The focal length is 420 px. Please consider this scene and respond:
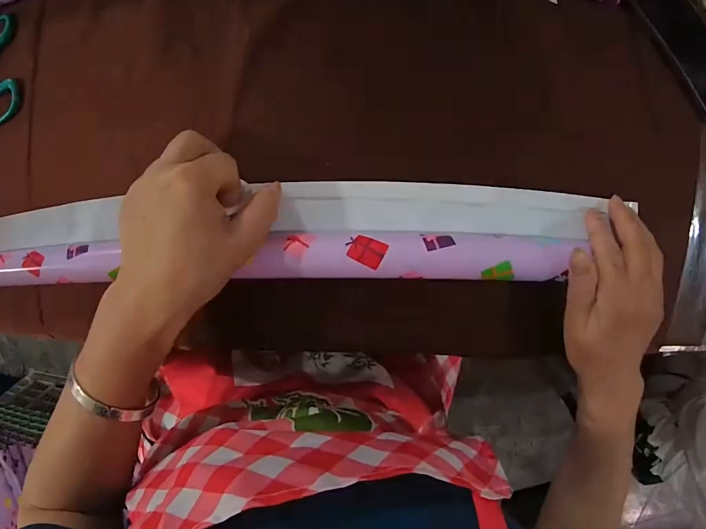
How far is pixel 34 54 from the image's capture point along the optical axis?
25.7 centimetres

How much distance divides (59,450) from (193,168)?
19.9cm

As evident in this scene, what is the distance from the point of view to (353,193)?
29.0 cm

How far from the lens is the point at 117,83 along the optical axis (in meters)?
0.269

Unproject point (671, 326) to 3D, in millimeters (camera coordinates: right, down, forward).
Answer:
(300, 47, 309)

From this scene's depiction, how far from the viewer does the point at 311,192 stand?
0.286 m

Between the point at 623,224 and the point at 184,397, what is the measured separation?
15.81 inches

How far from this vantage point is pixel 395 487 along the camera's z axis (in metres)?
0.172

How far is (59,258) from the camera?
0.267 m

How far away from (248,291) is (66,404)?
8.08 inches

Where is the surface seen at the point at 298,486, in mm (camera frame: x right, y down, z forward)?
(-23, 96, 164)

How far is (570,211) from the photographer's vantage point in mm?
296

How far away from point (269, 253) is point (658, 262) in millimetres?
289

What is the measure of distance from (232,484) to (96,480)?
0.134 meters

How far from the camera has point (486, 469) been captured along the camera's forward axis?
8.68 inches

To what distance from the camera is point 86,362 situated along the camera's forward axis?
0.215 meters

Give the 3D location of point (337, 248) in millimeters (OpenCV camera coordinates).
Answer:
(-10, -10, 271)
